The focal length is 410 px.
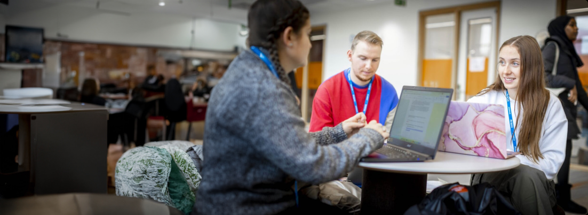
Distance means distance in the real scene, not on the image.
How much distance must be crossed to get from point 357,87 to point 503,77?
804 millimetres

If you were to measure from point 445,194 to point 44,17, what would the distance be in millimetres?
8594

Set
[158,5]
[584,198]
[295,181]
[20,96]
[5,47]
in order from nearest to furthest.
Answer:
[295,181]
[584,198]
[20,96]
[5,47]
[158,5]

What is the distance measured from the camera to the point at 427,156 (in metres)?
1.50

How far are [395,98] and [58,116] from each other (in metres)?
2.31

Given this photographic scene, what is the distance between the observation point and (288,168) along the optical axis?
118 cm

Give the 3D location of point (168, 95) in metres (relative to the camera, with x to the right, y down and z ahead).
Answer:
(-1.91, -0.18, 6.29)

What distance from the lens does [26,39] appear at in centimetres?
761

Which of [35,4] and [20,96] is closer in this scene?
[20,96]

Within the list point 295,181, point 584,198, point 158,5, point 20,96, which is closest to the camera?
point 295,181

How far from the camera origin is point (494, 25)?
21.3 ft

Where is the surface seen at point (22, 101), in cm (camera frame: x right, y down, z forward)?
(-241, -5, 365)

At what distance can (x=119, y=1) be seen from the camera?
8414 mm

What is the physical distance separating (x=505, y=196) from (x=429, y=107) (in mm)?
667

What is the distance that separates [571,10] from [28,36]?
8960 millimetres

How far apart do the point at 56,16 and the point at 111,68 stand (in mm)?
1465

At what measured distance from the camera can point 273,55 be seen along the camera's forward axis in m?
1.30

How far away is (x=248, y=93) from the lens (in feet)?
3.83

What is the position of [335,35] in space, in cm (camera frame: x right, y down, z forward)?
(93, -163, 927)

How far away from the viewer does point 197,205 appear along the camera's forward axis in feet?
4.26

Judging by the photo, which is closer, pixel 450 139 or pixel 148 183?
pixel 450 139

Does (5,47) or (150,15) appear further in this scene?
(150,15)

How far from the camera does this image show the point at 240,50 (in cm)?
1049
